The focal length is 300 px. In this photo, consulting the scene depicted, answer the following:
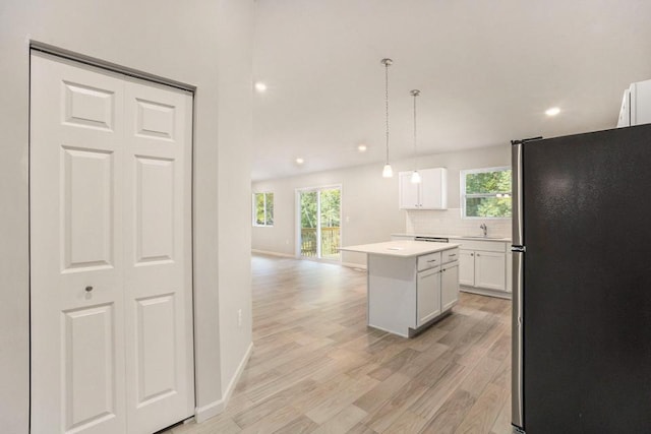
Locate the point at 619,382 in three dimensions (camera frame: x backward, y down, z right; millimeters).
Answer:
(-1300, 727, 1290)

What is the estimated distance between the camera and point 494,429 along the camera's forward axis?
177 cm

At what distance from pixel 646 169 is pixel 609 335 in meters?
0.74

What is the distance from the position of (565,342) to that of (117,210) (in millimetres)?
2343

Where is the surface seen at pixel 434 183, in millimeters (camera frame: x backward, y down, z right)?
(-5723, -648, 2110)

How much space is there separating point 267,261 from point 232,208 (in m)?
6.23

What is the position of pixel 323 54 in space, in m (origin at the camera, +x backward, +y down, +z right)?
(-2.75, -1.51, -0.01)

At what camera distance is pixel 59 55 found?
140 cm

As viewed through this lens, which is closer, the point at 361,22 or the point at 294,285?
the point at 361,22

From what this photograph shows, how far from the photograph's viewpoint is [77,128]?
1.45 m

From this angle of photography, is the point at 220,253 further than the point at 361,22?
No

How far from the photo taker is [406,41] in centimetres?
251

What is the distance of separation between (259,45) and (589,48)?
282cm

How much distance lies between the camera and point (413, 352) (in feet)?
9.12

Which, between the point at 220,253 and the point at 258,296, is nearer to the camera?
the point at 220,253

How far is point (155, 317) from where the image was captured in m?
1.68

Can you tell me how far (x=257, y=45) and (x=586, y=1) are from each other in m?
2.45

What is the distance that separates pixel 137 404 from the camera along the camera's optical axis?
1.64 metres

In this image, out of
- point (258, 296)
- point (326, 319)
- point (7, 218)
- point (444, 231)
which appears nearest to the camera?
point (7, 218)

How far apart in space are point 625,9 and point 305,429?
137 inches

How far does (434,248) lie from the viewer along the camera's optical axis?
344cm

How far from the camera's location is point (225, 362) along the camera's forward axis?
2.01 metres

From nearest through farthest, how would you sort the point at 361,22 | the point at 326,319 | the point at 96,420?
the point at 96,420, the point at 361,22, the point at 326,319
